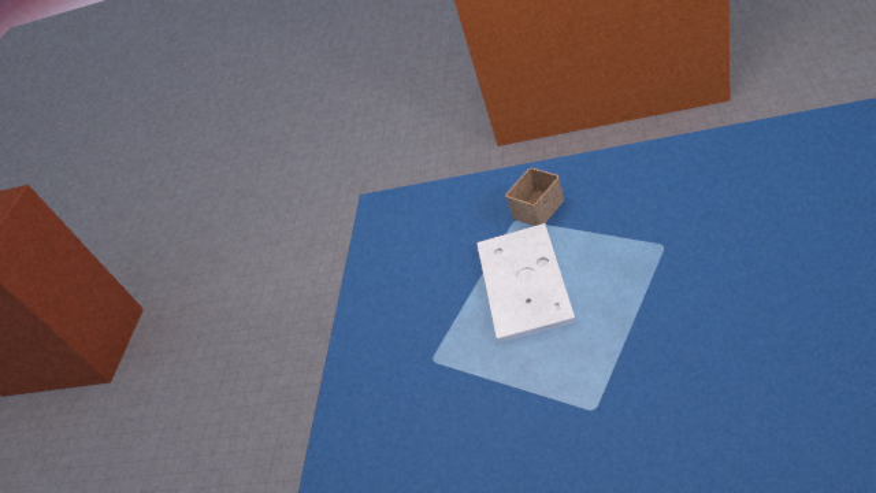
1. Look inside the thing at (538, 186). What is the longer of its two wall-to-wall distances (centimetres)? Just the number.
7
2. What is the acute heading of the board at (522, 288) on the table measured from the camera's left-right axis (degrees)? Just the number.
84
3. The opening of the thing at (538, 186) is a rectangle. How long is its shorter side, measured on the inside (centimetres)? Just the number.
6
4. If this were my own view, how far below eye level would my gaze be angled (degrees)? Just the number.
43
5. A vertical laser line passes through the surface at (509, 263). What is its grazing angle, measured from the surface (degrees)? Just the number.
90
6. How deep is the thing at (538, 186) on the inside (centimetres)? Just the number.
5
